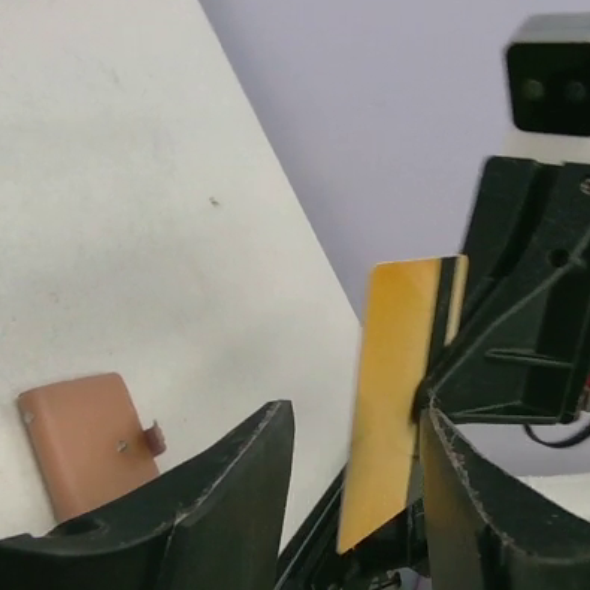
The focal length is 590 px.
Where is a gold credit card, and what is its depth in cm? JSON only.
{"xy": [414, 300], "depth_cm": 16.7}
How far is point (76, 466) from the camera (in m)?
0.36
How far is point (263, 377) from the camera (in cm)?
58.2
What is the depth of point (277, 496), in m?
0.13
